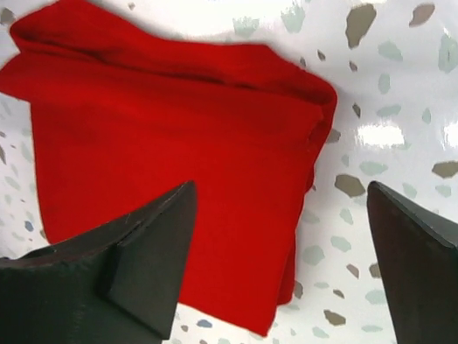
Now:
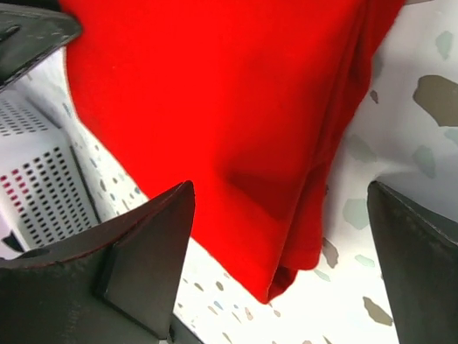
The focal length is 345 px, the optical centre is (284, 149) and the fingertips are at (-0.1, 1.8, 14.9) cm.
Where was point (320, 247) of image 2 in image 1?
[294, 284]
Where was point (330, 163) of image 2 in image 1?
[296, 229]
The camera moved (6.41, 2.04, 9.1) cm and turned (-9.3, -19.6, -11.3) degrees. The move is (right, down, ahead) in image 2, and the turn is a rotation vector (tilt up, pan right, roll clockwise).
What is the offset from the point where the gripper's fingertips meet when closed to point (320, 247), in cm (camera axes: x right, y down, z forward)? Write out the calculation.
Same point in image 1: (294, 284)
Lens distortion: small
Without the rotation = (294, 284) rotated by (9.3, 19.6, 11.3) degrees = (392, 239)
Disparity in x = 392 - 320 = 72 px
Pixels from centre = 392 - 284 = 108 px
Depth = (focal length × move right - pixels from centre × move ahead) / disparity = (345 × 6.41 - 108 × 9.1) / 72 = (2211.45 - 982.8) / 72 = 1228.65 / 72 = 17.1 cm
Right of the camera = (x - centre x) × depth / focal length = (320 - 284) × 17.1 / 345 = 1.8 cm
Down from the camera = (y - centre y) × depth / focal length = (247 - 149) × 17.1 / 345 = 4.9 cm
From the fingertips = (right, down, depth) - fingertips = (1.8, 4.9, 17.1) - (-0.1, 1.8, 14.9) = (1.9, 3.1, 2.2) cm
Is that point where the fingertips would close? no
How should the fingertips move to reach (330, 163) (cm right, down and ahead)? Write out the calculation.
Same point in image 1: (296, 229)
Lens distortion: small
Without the rotation = (296, 229) rotated by (9.3, 19.6, 11.3) degrees = (406, 188)
Disparity in x = 406 - 330 = 76 px
Pixels from centre = 406 - 284 = 122 px
Depth = (focal length × move right - pixels from centre × move ahead) / disparity = (345 × 6.41 - 122 × 9.1) / 76 = (2211.45 - 1110.2) / 76 = 1101.25 / 76 = 14.5 cm
Right of the camera = (x - centre x) × depth / focal length = (330 - 284) × 14.5 / 345 = 1.9 cm
Down from the camera = (y - centre y) × depth / focal length = (163 - 149) × 14.5 / 345 = 0.6 cm
From the fingertips = (right, down, depth) - fingertips = (1.9, 0.6, 14.5) - (-0.1, 1.8, 14.9) = (2.0, -1.2, -0.4) cm
Is that point where the fingertips would close? maybe
